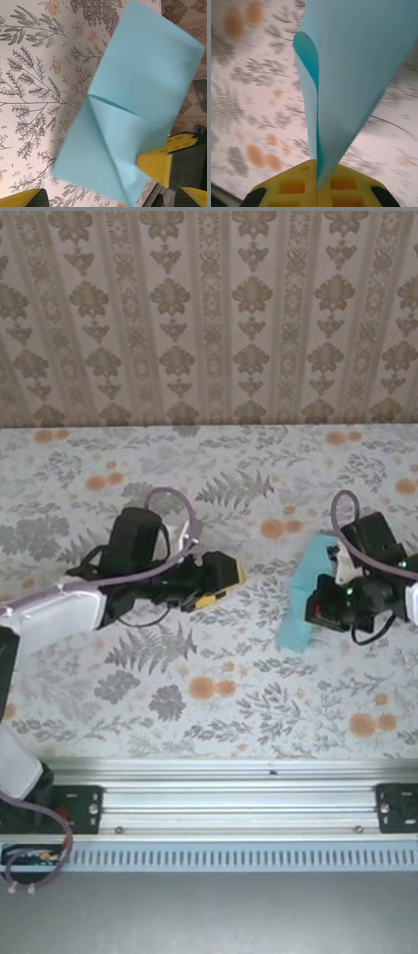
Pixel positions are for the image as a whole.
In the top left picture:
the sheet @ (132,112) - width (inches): 3.7
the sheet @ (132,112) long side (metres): 0.193
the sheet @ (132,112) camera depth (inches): 8.1
